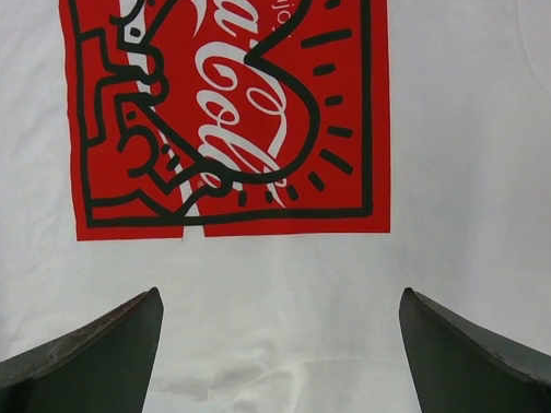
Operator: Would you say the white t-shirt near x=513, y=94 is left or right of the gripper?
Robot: right
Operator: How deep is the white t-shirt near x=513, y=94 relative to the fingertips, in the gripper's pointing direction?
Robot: 142mm
